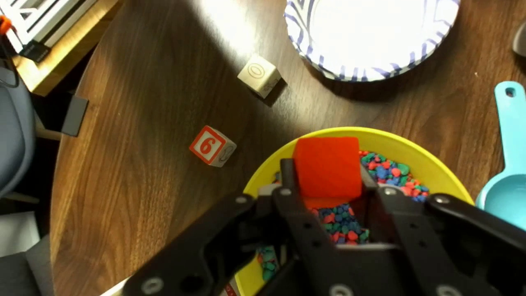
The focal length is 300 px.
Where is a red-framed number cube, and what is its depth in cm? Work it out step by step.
Location: (212, 146)
Edge pixels: (197, 135), (228, 158)
Size in the image = √((228 - 197)² + (158 - 135)²) = 39 px
Real size ≈ 4.0 cm
Distance = focal length · real size / size in the image = 300 · 4.0 / 39 = 30.8 cm
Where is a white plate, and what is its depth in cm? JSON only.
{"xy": [364, 39], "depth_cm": 29.8}
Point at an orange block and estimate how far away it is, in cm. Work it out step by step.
Location: (326, 156)
Edge pixels: (297, 174), (359, 169)
Size in the image = √((359 - 297)² + (174 - 169)²) = 62 px
Real size ≈ 3.1 cm
Distance = focal length · real size / size in the image = 300 · 3.1 / 62 = 15.0 cm
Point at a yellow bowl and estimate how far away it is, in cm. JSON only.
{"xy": [380, 142], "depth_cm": 22.8}
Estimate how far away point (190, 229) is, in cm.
10.3
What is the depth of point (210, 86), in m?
0.344
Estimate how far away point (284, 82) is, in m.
0.322
